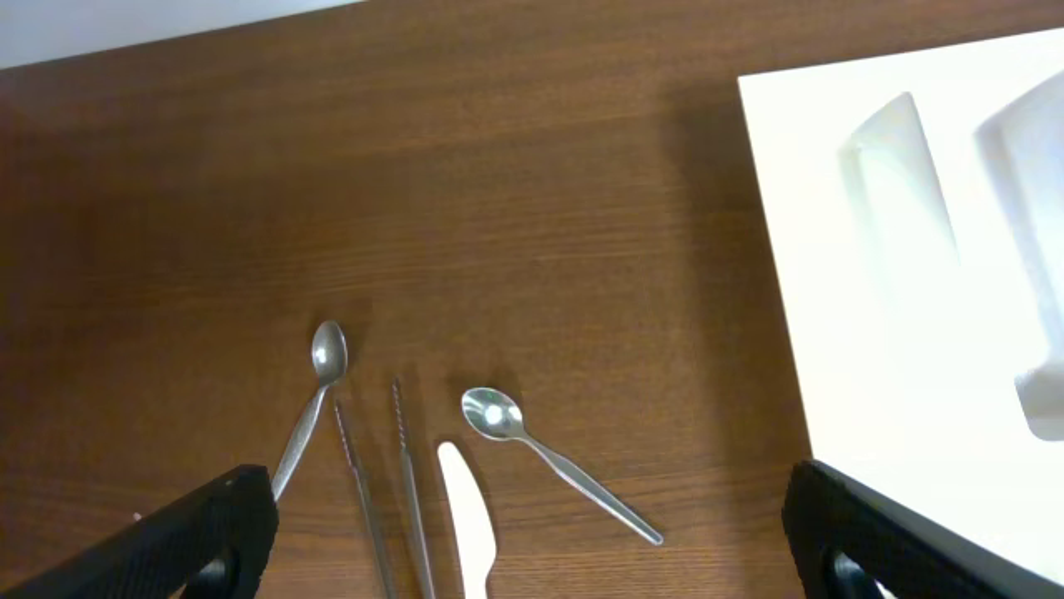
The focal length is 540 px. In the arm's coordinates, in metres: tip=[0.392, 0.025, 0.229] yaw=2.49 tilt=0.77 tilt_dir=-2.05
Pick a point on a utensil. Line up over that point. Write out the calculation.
Utensil: at (489, 408)
Spot straight below the gripper: (600, 475)
Gap right in the image ≈ -0.066 m
Gap up in the image ≈ 0.038 m
Image right, in the arm's axes = (cos(yaw), sin(yaw)) = (cos(2.49), sin(2.49)) = (-0.795, 0.606)
Image up, in the arm's axes = (-sin(yaw), cos(yaw)) = (-0.606, -0.795)
Move = gap right * image right + gap up * image up = -0.066 * (-0.795, 0.606) + 0.038 * (-0.606, -0.795) = (0.029, -0.070) m
Goal = tip + move = (0.392, 0.025) + (0.029, -0.070) = (0.421, -0.045) m
Length of the move = sqrt(0.029^2 + (-0.070)^2) = 0.076 m
Lined up before the move (within 0.02 m)? 0.076 >= 0.02, so no
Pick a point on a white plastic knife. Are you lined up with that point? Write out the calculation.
White plastic knife: at (474, 534)
Spot straight below the gripper: (600, 475)
Gap right in the image ≈ -0.075 m
Gap up in the image ≈ -0.035 m
Image right, in the arm's axes = (cos(yaw), sin(yaw)) = (cos(2.49), sin(2.49)) = (-0.795, 0.606)
Image up, in the arm's axes = (-sin(yaw), cos(yaw)) = (-0.606, -0.795)
Move = gap right * image right + gap up * image up = -0.075 * (-0.795, 0.606) + (-0.035) * (-0.606, -0.795) = (0.081, -0.018) m
Goal = tip + move = (0.392, 0.025) + (0.081, -0.018) = (0.473, 0.007) m
Length of the move = sqrt(0.081^2 + (-0.018)^2) = 0.083 m
Lined up (within 0.02 m)? 0.083 >= 0.02, so no
